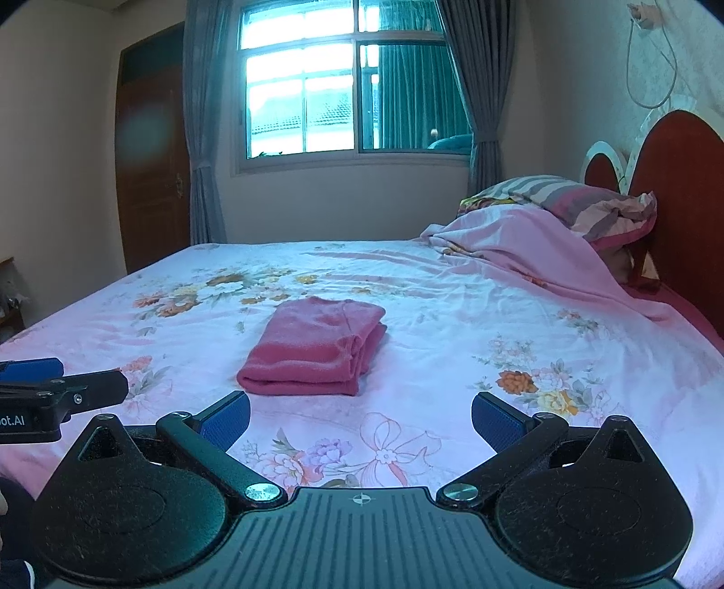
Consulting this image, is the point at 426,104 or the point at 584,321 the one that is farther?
the point at 426,104

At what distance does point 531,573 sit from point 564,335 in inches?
26.18

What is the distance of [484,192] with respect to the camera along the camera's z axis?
1.276 meters

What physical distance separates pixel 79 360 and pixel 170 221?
2.080 metres

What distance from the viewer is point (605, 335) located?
570mm

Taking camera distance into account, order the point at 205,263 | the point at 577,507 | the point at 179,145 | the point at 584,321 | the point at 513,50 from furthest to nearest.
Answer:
the point at 179,145 > the point at 513,50 > the point at 205,263 > the point at 584,321 > the point at 577,507

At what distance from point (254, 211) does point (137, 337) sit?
1.756 meters

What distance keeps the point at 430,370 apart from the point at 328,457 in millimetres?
216

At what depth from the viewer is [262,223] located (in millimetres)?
2192

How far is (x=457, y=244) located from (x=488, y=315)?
482 mm

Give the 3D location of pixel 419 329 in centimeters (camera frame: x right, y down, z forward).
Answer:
(10.5, 3.2, 62.1)

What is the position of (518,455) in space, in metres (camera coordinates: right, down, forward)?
(0.036, 0.033, 0.066)

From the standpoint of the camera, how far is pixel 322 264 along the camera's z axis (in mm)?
1098

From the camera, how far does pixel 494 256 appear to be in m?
0.918

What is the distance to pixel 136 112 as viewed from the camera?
190.7cm

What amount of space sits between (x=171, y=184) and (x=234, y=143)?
59.0 centimetres

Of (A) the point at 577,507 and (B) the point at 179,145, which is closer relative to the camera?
(A) the point at 577,507

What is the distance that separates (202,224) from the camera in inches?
81.81

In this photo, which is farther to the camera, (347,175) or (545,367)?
(347,175)

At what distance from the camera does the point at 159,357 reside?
0.529m

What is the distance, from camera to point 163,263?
1252 mm

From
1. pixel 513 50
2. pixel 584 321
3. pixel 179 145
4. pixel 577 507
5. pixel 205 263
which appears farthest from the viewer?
pixel 179 145

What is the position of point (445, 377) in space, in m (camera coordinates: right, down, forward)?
(0.119, 0.094, 0.471)
